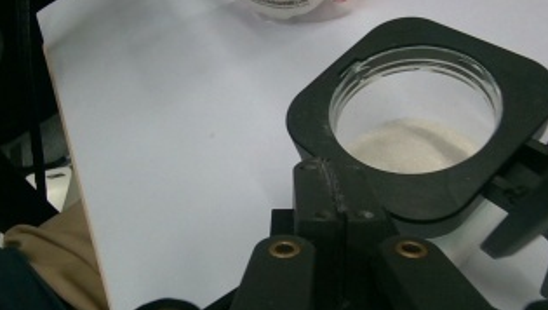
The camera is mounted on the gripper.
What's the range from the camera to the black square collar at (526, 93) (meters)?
approx. 0.114 meters
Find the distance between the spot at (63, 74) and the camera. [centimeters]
approx. 38.1 centimeters
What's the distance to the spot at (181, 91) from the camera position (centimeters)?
approx. 30.5 centimeters
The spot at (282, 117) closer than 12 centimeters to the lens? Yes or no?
no
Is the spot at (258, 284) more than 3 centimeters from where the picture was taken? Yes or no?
yes
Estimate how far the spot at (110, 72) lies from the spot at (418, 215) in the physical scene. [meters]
approx. 0.326 meters
